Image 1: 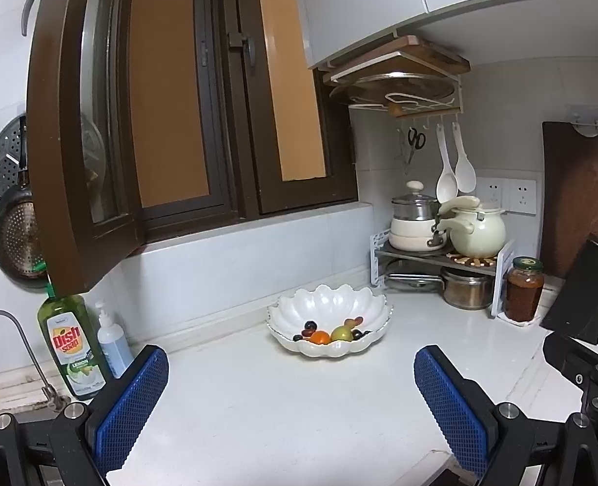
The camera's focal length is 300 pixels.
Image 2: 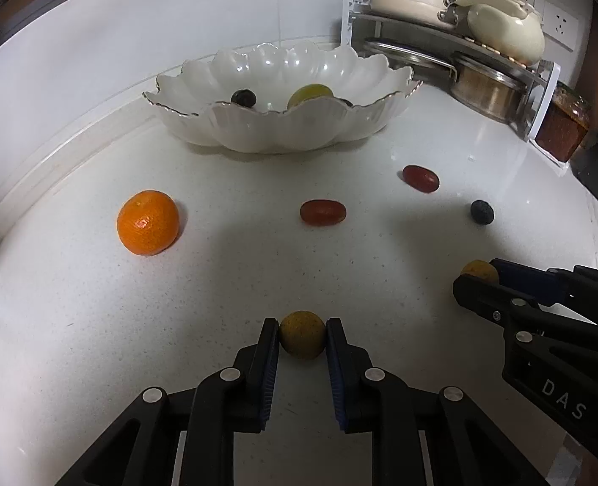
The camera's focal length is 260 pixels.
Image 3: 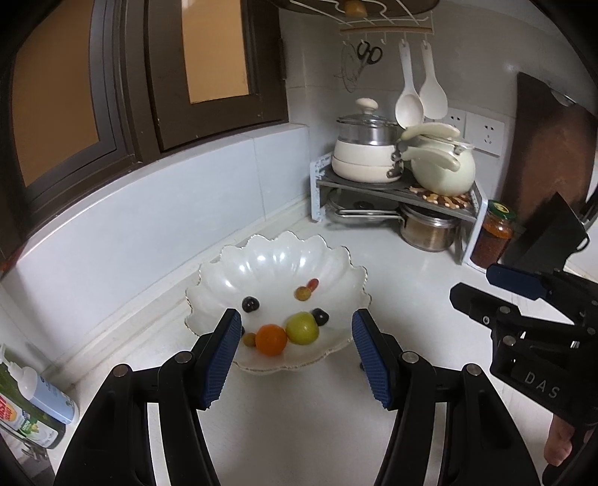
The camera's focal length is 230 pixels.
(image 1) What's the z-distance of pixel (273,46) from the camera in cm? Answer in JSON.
{"answer_cm": 79.1}
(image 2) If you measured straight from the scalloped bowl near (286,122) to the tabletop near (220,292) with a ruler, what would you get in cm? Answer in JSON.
{"answer_cm": 11.5}
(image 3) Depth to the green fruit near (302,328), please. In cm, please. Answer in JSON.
{"answer_cm": 30.0}
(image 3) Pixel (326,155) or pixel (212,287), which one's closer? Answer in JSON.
{"answer": "pixel (212,287)"}
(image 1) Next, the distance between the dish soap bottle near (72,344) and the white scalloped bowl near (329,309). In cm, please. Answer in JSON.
{"answer_cm": 60.7}
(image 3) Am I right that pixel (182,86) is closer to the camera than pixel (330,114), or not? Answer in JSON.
{"answer": true}
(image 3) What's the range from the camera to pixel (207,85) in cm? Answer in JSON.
{"answer_cm": 36.2}
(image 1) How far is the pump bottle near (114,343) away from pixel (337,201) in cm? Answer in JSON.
{"answer_cm": 74.9}
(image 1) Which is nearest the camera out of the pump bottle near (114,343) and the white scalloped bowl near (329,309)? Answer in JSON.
{"answer": "pump bottle"}
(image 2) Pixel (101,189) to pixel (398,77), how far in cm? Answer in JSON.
{"answer_cm": 34.6}
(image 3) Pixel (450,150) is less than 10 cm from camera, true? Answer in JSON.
{"answer": false}
